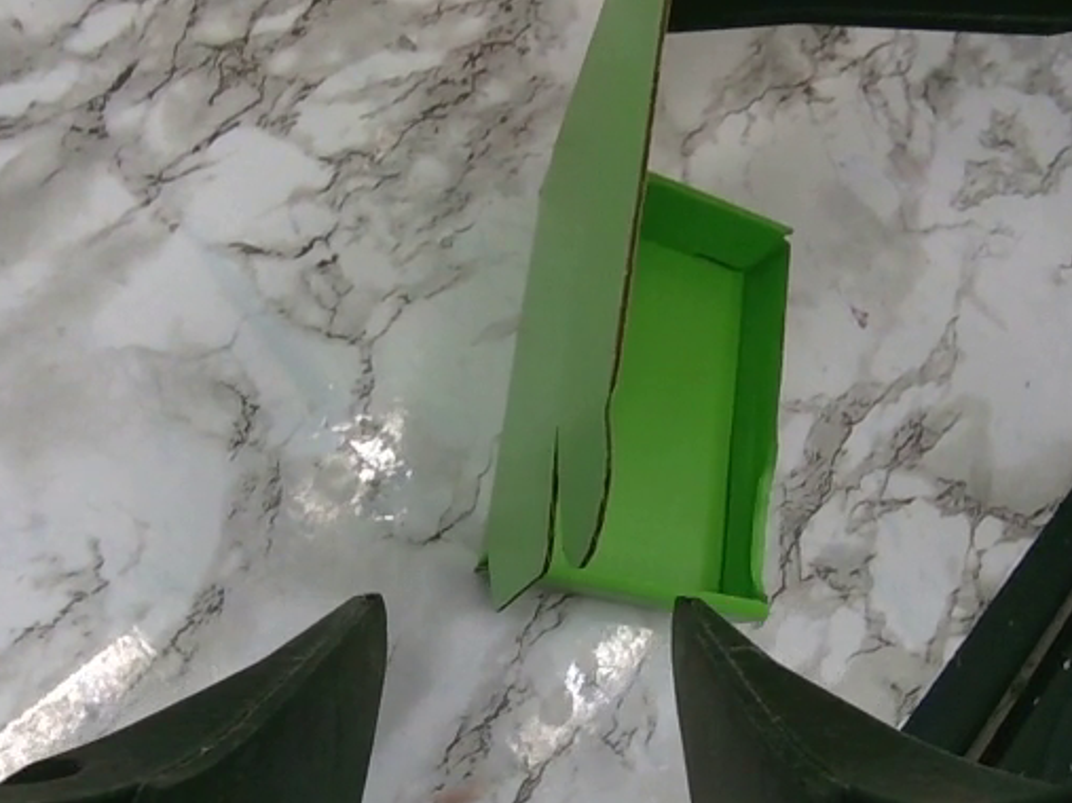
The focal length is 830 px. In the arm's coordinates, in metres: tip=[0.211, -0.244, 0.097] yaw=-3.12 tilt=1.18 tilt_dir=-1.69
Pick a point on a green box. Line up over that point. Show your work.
Green box: at (637, 440)
Spot straight below the gripper: (436, 662)
Error right in the image ≈ 0.060 m
Error up in the image ≈ 0.071 m
Image right, in the arm's axes = (cos(yaw), sin(yaw)) = (cos(-3.12), sin(-3.12)) = (-1.000, -0.022)
Image up, in the arm's axes = (-sin(yaw), cos(yaw)) = (0.022, -1.000)
Move = error right × image right + error up × image up = 0.060 × (-1.000, -0.022) + 0.071 × (0.022, -1.000) = (-0.058, -0.072) m
New position = tip + move = (0.211, -0.244) + (-0.058, -0.072) = (0.153, -0.316) m
Distance to move = √((-0.058)² + (-0.072)²) = 0.092 m
Already lined up (within 0.02 m)? 0.092 ≥ 0.02, so no
